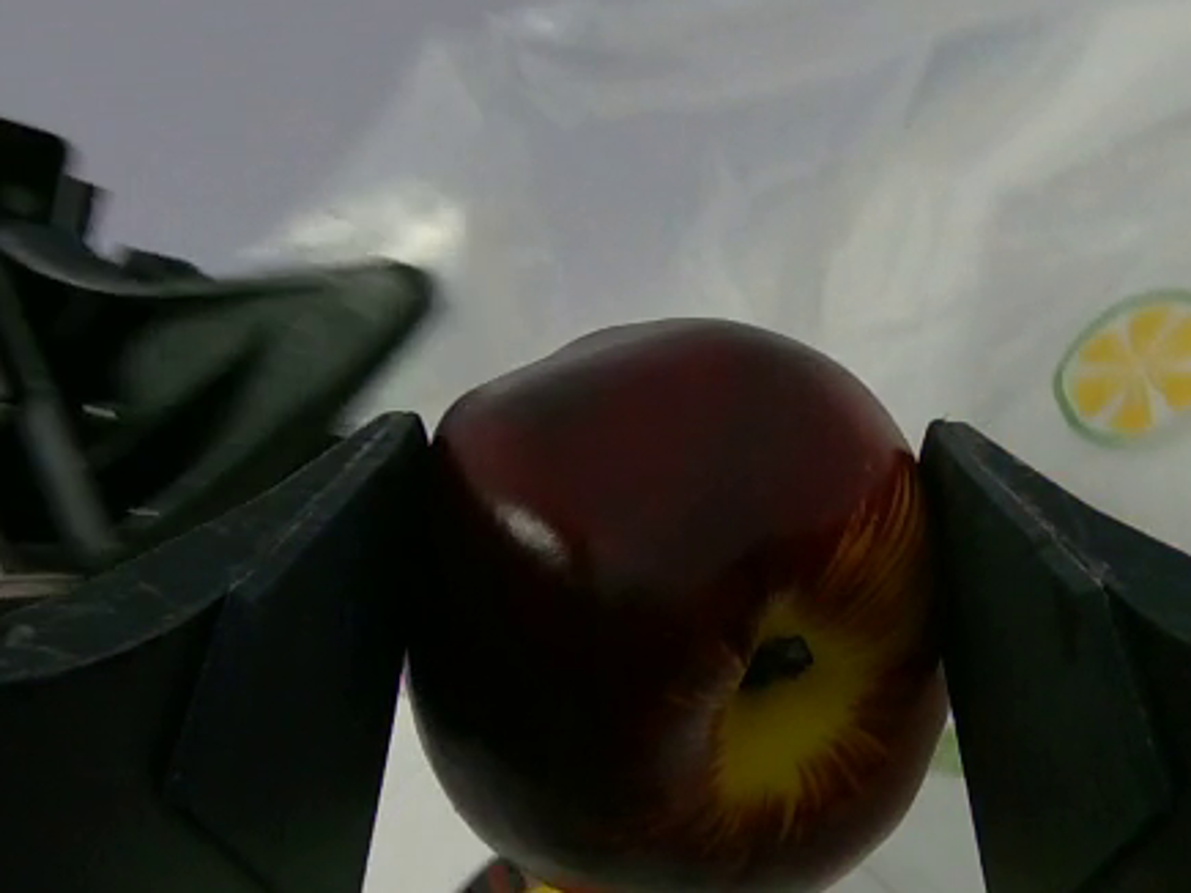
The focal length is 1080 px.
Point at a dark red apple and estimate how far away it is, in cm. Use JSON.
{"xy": [680, 694], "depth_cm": 10.7}
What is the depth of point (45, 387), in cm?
22.0
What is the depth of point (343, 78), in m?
0.573
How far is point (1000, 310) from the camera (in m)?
0.418
